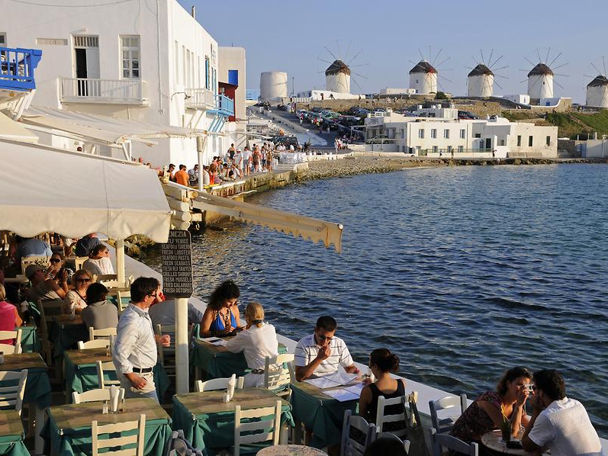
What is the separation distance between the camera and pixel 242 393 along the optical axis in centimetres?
628

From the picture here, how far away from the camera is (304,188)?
56381mm

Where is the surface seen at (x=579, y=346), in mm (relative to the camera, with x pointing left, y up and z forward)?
(-5890, -2537, 14995)

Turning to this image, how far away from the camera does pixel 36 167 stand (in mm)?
6123

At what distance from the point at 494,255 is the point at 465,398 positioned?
2187 cm

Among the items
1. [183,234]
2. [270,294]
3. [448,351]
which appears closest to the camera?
[183,234]

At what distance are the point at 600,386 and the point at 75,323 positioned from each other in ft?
30.4

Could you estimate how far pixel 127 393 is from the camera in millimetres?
6526

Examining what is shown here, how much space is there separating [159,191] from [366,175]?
72458mm

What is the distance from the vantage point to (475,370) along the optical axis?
1332 cm

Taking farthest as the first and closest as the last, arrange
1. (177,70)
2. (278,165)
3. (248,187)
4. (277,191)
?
(278,165)
(277,191)
(248,187)
(177,70)

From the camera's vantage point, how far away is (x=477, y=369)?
13.4 m

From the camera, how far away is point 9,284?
37.8 feet

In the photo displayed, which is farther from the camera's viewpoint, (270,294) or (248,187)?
(248,187)

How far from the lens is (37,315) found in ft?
31.5

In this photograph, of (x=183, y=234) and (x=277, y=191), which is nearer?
(x=183, y=234)

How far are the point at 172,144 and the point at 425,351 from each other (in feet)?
68.5

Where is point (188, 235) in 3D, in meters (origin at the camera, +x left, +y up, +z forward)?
(1.20, -0.07, 7.30)

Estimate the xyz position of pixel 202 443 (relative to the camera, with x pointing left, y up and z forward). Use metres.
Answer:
(0.82, -1.75, 5.73)

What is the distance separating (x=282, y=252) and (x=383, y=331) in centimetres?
1125

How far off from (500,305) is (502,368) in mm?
5241

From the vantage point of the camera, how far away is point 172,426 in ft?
20.2
